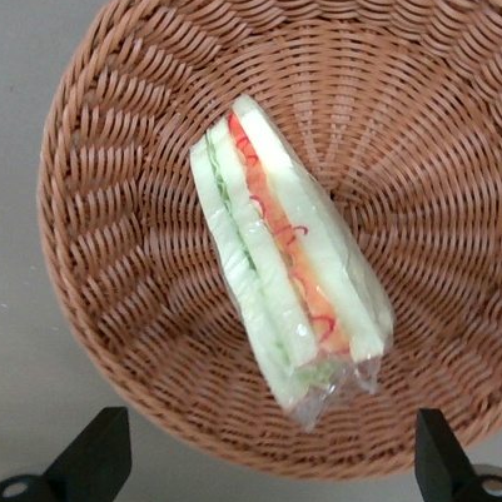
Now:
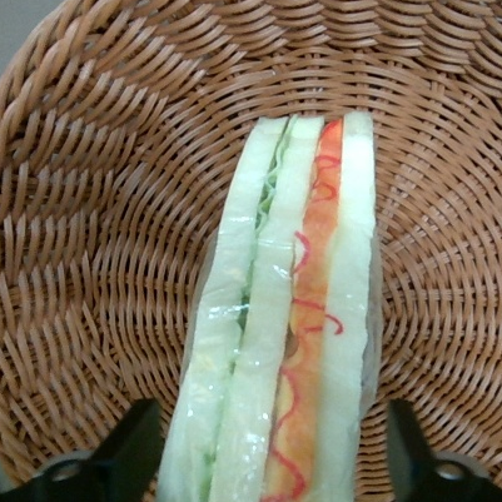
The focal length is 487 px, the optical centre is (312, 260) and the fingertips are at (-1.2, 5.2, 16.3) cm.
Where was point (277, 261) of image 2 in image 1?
[249, 220]
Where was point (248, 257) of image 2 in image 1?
[233, 230]
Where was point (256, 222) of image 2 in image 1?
[225, 208]
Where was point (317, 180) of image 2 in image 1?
[244, 157]
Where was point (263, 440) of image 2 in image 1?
[300, 315]
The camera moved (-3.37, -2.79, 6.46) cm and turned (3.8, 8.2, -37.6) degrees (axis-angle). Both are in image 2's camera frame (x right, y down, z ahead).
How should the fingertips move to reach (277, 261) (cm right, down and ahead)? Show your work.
In image 1: (249, 220)
Lens distortion: small
Corrected for the turn = (249, 220) rotated by (-3.8, -8.2, 37.6) degrees = (210, 197)
Disparity in x = 210 − 277 = -67 px
Pixels from centre = 210 − 312 = -102 px
Depth = (focal length × move right − pixels from centre × move ahead) / disparity = (487 × (-3.37) − (-102) × 6.46) / (-67) = (-1641.19 − (-658.92)) / (-67) = -982.27 / (-67) = 14.7 cm
Right of the camera = (x − centre x) × depth / focal length = (277 − 312) × 14.7 / 487 = -1.1 cm
Down from the camera = (y − centre y) × depth / focal length = (261 − 260) × 14.7 / 487 = 0.0 cm
From the fingertips = (right, down, depth) − fingertips = (-1.1, 0.0, 14.7) − (-1.2, 5.2, 16.3) = (0.1, -5.2, -1.6) cm
Between the fingers? no
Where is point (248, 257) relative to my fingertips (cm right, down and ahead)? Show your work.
In image 1: (233, 230)
Lens distortion: small
Corrected for the turn = (233, 230) rotated by (-3.8, -8.2, 37.6) degrees = (191, 194)
Disparity in y = 194 − 257 = -63 px
Pixels from centre = 194 − 260 = -66 px
Depth = (focal length × move down − pixels from centre × move ahead) / disparity = (487 × (-2.79) − (-66) × 6.46) / (-63) = (-1358.73 − (-426.36)) / (-63) = -932.37 / (-63) = 14.8 cm
Right of the camera = (x − centre x) × depth / focal length = (248 − 312) × 14.8 / 487 = -1.9 cm
Down from the camera = (y − centre y) × depth / focal length = (257 − 260) × 14.8 / 487 = -0.1 cm
From the fingertips = (right, down, depth) − fingertips = (-1.9, -0.1, 14.8) − (-1.2, 5.2, 16.3) = (-0.7, -5.3, -1.5) cm
Between the fingers? no
